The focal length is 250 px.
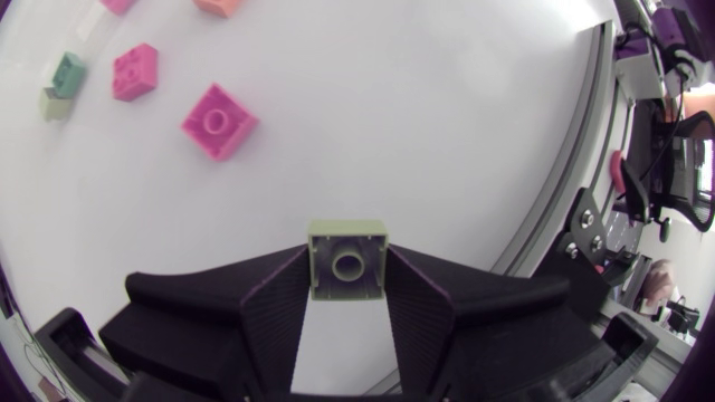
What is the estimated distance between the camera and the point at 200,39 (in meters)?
0.132

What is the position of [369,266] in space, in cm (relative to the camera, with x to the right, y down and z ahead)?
(0.9, 3.4, 9.9)

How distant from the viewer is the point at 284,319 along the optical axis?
65 mm

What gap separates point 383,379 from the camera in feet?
0.558

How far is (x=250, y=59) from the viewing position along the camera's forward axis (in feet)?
0.453

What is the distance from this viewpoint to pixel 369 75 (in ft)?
0.481

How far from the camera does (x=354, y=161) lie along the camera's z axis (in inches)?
5.92

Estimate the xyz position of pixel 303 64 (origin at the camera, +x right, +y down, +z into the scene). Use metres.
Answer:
(-0.027, -0.072, 0.142)

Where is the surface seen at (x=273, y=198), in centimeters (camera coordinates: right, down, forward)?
(-4.4, 1.0, 14.7)

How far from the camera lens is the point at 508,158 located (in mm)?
162

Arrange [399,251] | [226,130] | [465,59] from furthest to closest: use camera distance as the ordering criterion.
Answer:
[465,59] → [226,130] → [399,251]

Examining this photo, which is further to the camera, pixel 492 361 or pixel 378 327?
pixel 378 327

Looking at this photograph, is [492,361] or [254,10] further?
[254,10]

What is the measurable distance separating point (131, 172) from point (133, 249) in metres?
0.060

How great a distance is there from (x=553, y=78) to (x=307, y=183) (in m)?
0.236

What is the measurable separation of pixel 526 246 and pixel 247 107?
8.71 inches

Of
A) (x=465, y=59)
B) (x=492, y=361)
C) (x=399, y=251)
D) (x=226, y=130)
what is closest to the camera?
(x=492, y=361)

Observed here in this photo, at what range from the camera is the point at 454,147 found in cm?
15.6

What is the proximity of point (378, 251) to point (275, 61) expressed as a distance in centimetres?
12.4

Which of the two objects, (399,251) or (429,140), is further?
(429,140)

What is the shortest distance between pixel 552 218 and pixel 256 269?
198 mm

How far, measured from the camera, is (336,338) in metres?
0.162

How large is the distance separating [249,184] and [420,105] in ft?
0.384
